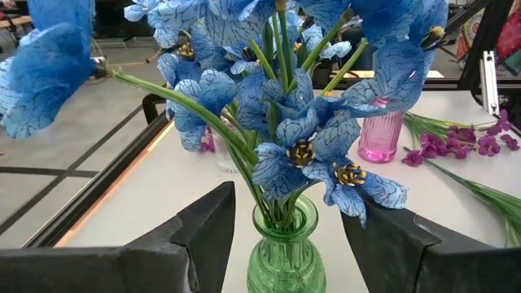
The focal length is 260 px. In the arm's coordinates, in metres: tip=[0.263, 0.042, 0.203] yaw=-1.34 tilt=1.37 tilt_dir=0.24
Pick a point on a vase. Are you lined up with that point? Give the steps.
Vase: pixel (286, 256)
Going straight down, the gripper lands at: (287, 195)
Offset right in the picture ≈ 0.003 m
Offset up in the picture ≈ 0.050 m (measured parallel to the ground, though from here the point appears below the landing spot)
Picture right, in the arm's axes = (cos(yaw), sin(yaw)) = (cos(-1.34), sin(-1.34)) = (0.229, -0.973)
Picture up, in the arm's axes = (-sin(yaw), cos(yaw)) = (0.973, 0.229)
Move = offset right × picture right + offset up × picture up = 0.003 × (0.229, -0.973) + 0.050 × (0.973, 0.229) = (0.049, 0.009) m
New position = tip + move = (0.263, 0.042) + (0.049, 0.009) = (0.312, 0.051) m
Distance to move = √(0.049² + 0.009²) = 0.050 m
Lined up (within 0.02 m)? 0.050 ≥ 0.02, so no
